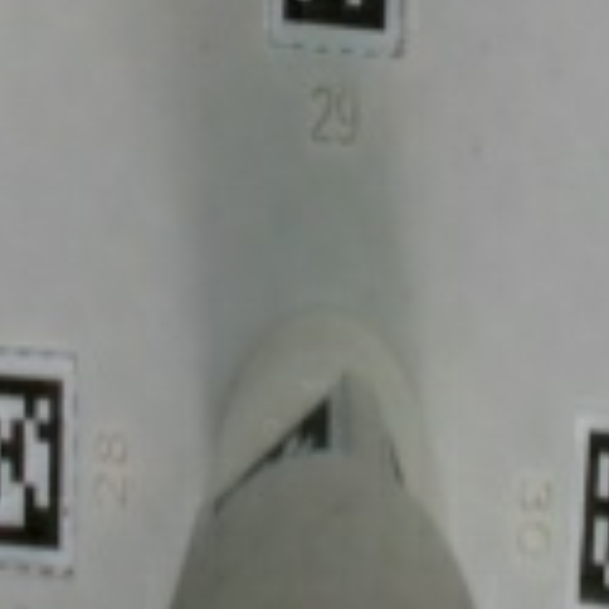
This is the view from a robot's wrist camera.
The surface at <533, 348> and the surface at <596, 416> sit about 0.015 m from each other.
The estimated depth of the surface at <596, 416> from the camera is 0.153 m.
The straight-line distance between the surface at <138, 163> and the surface at <202, 387> is 0.028 m.
The surface at <450, 280> appears at a camera distance of 0.152 m.
